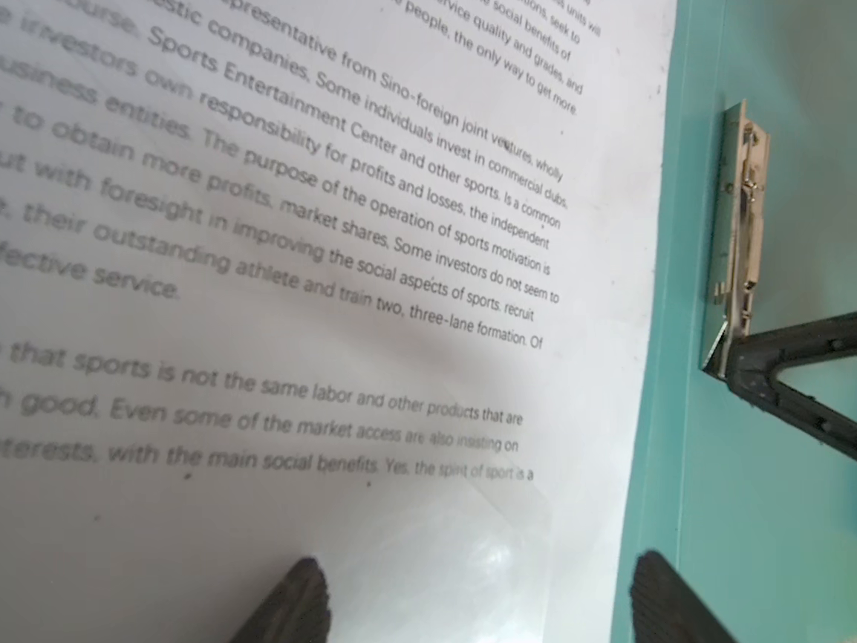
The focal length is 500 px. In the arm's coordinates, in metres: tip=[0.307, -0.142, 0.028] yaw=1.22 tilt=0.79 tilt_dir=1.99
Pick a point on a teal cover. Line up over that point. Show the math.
Teal cover: pixel (755, 508)
Spot straight below the gripper: (418, 545)
Gap right in the image ≈ 0.153 m
Gap up in the image ≈ -0.024 m (measured parallel to the ground, though from here the point appears above the landing spot)
Image right, in the arm's axes = (cos(yaw), sin(yaw)) = (cos(1.22), sin(1.22)) = (0.344, 0.939)
Image up, in the arm's axes = (-sin(yaw), cos(yaw)) = (-0.939, 0.344)
Move = gap right · image right + gap up · image up = 0.153 · (0.344, 0.939) + (-0.024) · (-0.939, 0.344) = (0.075, 0.135) m
New position = tip + move = (0.307, -0.142) + (0.075, 0.135) = (0.382, -0.007) m
Length of the move = √(0.075² + 0.135²) = 0.154 m
Already lined up (within 0.02 m)? 0.154 ≥ 0.02, so no
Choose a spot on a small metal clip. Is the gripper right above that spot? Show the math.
Small metal clip: pixel (736, 255)
Spot straight below the gripper: (418, 545)
Gap right in the image ≈ 0.129 m
Gap up in the image ≈ 0.070 m
Image right, in the arm's axes = (cos(yaw), sin(yaw)) = (cos(1.22), sin(1.22)) = (0.344, 0.939)
Image up, in the arm's axes = (-sin(yaw), cos(yaw)) = (-0.939, 0.344)
Move = gap right · image right + gap up · image up = 0.129 · (0.344, 0.939) + 0.070 · (-0.939, 0.344) = (-0.021, 0.145) m
New position = tip + move = (0.307, -0.142) + (-0.021, 0.145) = (0.286, 0.003) m
Length of the move = √((-0.021)² + 0.145²) = 0.147 m
Lined up (within 0.02 m)? 0.147 ≥ 0.02, so no
